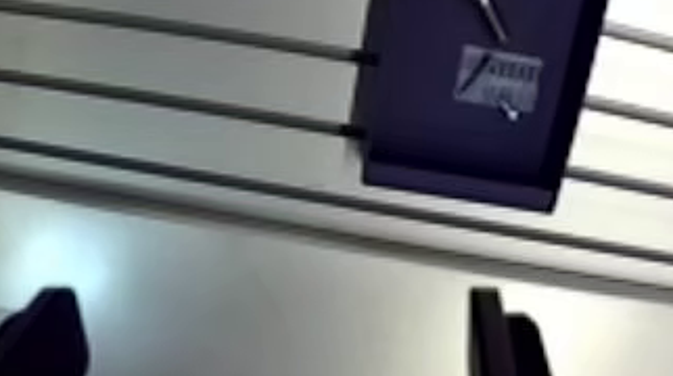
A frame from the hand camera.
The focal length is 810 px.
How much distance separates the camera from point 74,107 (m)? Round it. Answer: 0.53 m from the camera.
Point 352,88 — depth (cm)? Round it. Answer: 51 cm or so.
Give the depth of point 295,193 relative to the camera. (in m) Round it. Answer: Roughly 0.54 m from the viewpoint.
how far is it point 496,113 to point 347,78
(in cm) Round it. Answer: Best guess: 10 cm.
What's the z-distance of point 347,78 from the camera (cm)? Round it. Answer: That's 50 cm.
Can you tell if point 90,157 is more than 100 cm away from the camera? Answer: No
